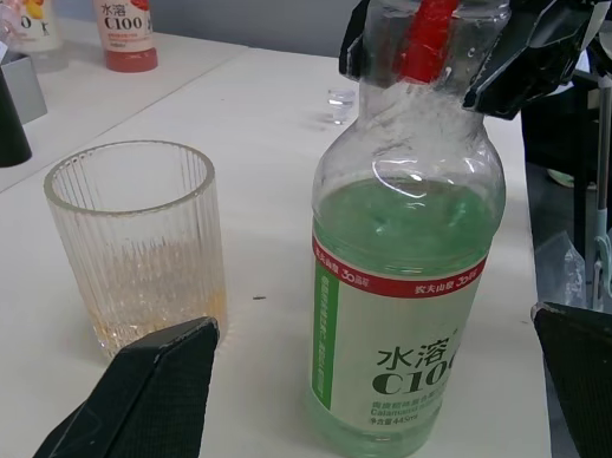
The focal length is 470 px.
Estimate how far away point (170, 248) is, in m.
0.19
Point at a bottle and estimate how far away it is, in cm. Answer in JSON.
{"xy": [410, 191], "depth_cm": 13.4}
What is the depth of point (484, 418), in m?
0.22
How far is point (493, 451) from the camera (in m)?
0.21
